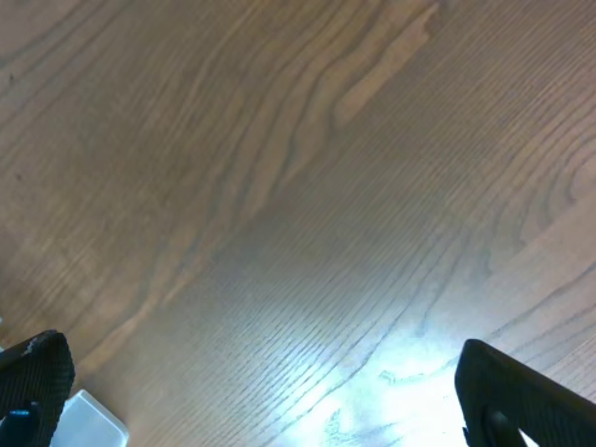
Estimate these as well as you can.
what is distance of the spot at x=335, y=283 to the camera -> 35.6 cm.
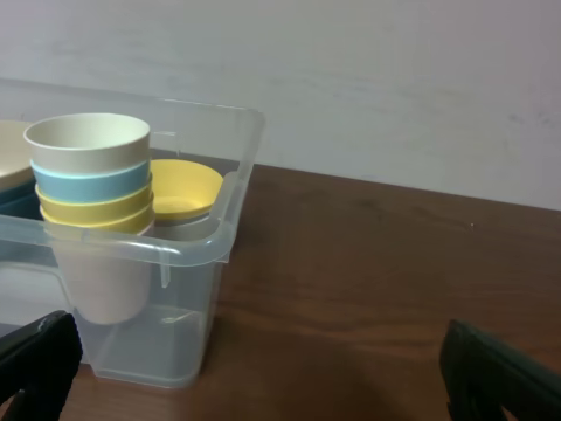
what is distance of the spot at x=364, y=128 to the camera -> 57.3 cm.
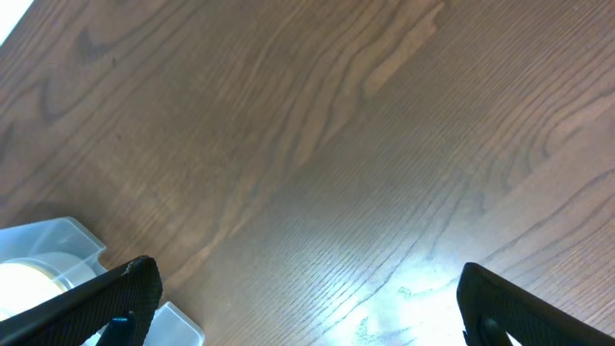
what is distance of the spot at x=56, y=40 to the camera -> 35.4 cm.
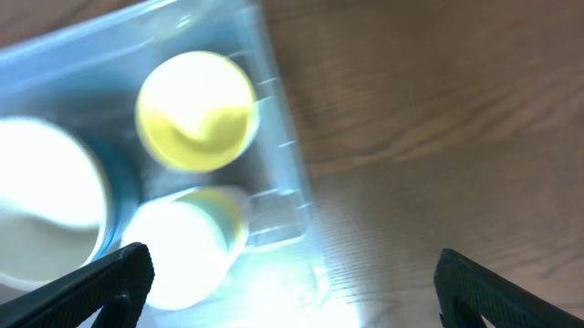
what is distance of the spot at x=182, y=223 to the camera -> 21.4 cm.
